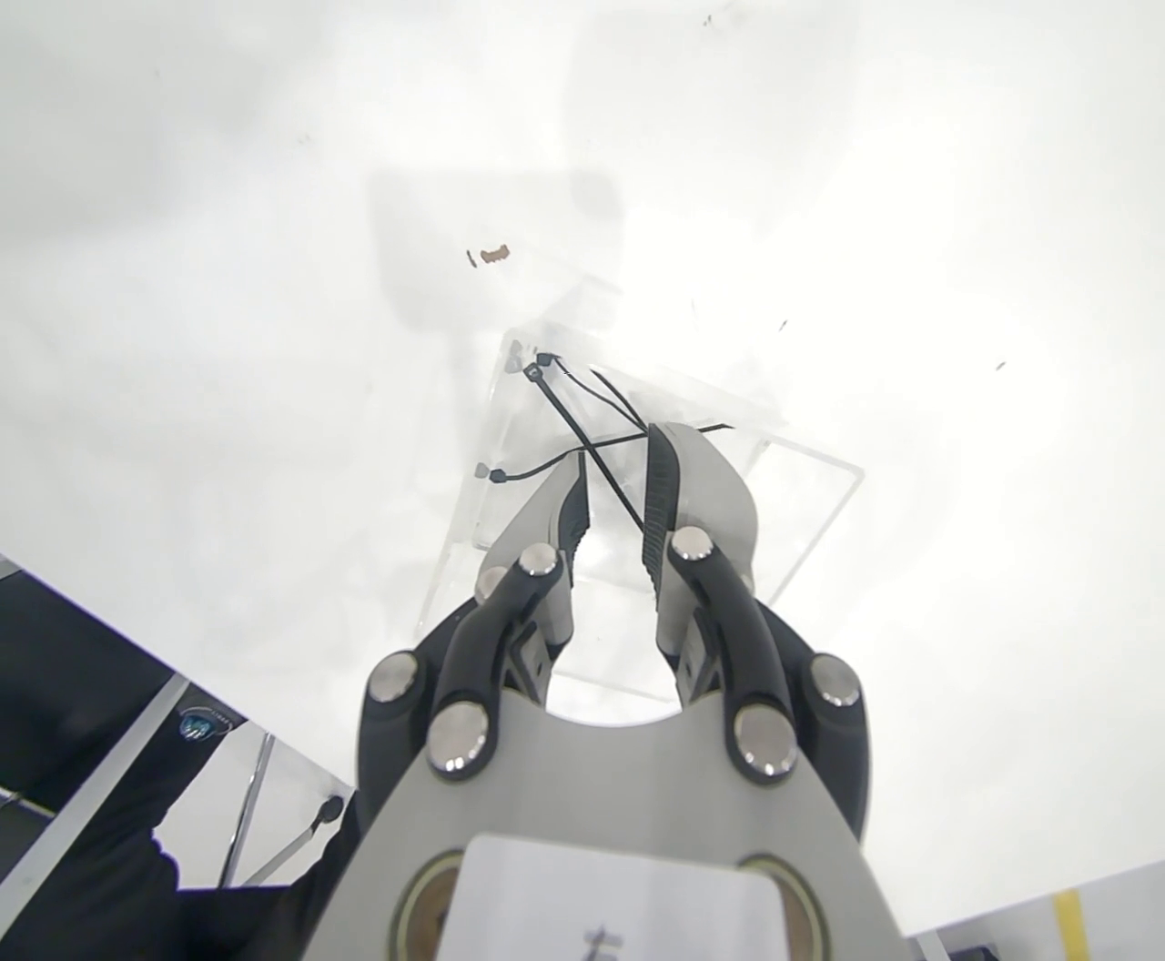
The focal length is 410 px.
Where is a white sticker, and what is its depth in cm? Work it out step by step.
Location: (618, 901)
Edge pixels: (452, 898), (782, 898)
Size in the image = 782 - 452 = 330 px
True size ≈ 3.5 cm
Depth = focal length · true size / size in the image = 410 · 3.5 / 330 = 4.3 cm
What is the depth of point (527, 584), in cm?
8.2
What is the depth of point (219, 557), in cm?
15.4
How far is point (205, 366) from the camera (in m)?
0.13
